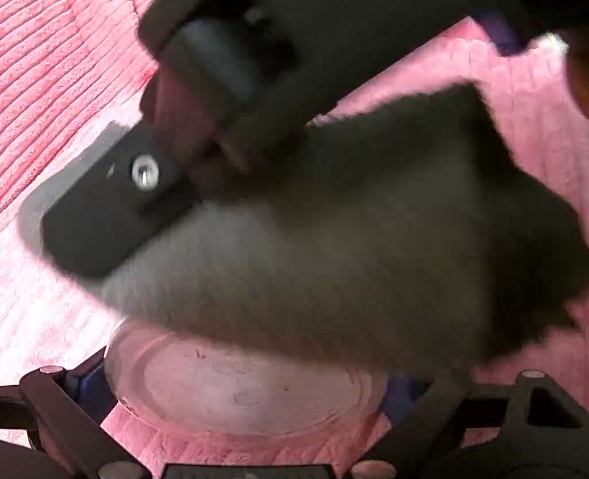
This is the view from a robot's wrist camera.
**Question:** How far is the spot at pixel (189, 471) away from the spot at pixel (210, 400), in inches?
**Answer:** 1.6 in

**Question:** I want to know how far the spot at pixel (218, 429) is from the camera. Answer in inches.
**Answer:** 4.0 in

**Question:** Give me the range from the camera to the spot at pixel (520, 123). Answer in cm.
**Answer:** 23.2 cm

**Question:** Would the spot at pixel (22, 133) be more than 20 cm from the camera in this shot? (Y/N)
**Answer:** Y

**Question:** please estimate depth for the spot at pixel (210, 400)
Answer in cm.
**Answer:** 10.0 cm

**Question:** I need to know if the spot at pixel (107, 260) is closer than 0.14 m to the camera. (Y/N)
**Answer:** Y

